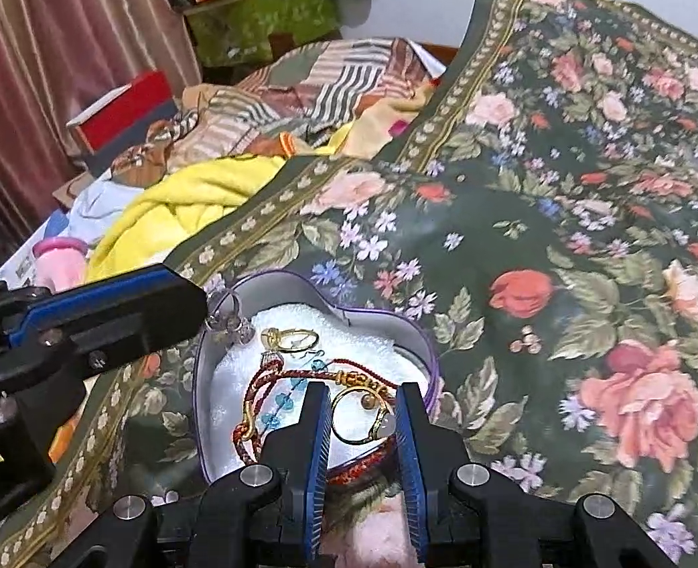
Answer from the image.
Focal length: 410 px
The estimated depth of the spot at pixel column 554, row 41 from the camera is 41.5 centimetres.
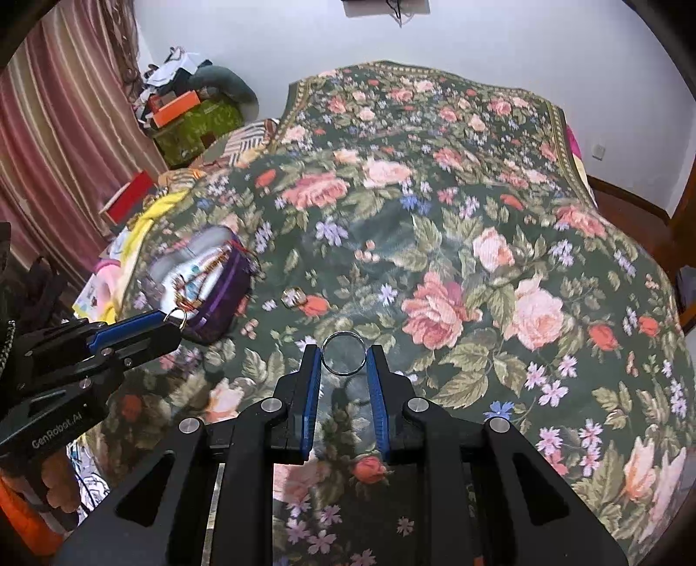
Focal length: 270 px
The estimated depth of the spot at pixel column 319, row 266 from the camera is 21.3 centimetres.
